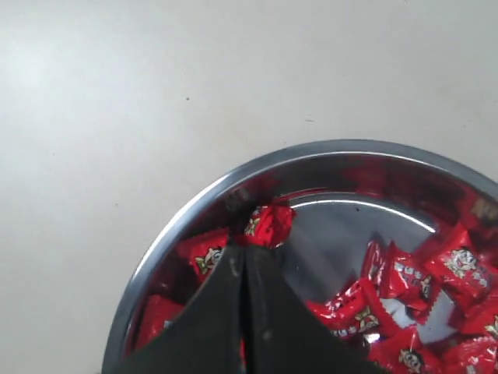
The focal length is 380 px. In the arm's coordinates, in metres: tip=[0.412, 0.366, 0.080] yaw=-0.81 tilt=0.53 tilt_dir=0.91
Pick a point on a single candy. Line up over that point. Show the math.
Single candy: pixel (268, 224)
Going straight down, the gripper lands at: (258, 257)
Error right in the picture ≈ 0.006 m
Error up in the picture ≈ 0.018 m
Picture right, in the arm's axes = (cos(yaw), sin(yaw)) = (cos(-0.81), sin(-0.81)) = (0.689, -0.724)
Picture up, in the arm's axes = (-sin(yaw), cos(yaw)) = (0.724, 0.689)
Move = error right × picture right + error up × picture up = 0.006 × (0.689, -0.724) + 0.018 × (0.724, 0.689) = (0.017, 0.008) m
Goal = tip + move = (0.412, 0.366) + (0.017, 0.008) = (0.429, 0.374) m
Distance to move = √(0.017² + 0.008²) = 0.019 m
Lined up to begin with (within 0.02 m)? 0.019 < 0.02, so yes
